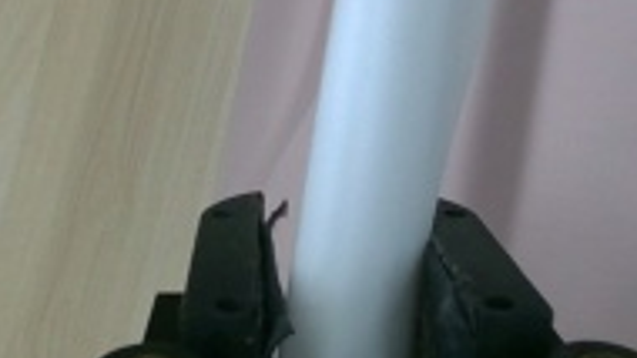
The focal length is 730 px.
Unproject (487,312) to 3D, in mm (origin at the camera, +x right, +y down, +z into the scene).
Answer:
(18, 14, 77)

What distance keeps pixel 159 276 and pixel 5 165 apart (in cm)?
10.0

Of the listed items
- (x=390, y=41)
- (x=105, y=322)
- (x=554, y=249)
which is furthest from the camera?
(x=105, y=322)

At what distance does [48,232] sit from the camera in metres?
0.349

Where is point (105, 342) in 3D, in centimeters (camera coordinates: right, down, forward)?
(-10.1, 7.8, 33.8)

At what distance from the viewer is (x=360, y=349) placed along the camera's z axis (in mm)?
89

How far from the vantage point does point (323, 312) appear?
0.090 metres

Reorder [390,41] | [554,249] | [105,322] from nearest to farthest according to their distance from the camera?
1. [390,41]
2. [554,249]
3. [105,322]

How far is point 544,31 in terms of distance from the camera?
31.6 cm

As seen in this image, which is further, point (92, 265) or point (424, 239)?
point (92, 265)

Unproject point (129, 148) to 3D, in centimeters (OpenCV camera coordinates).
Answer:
(-9.1, -1.5, 34.7)

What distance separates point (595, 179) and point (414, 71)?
24.4 cm

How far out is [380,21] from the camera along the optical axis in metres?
0.087

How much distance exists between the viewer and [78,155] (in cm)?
35.1

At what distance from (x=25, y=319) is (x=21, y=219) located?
50mm

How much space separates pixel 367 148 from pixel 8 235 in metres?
0.311

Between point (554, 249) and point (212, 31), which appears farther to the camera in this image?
point (212, 31)

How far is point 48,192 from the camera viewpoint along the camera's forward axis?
1.153 feet

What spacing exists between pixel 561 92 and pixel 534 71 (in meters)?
0.014

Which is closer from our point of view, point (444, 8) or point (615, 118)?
point (444, 8)

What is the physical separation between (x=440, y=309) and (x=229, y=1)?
0.283 metres

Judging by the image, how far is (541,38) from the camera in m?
0.316

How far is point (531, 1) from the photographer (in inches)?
12.53
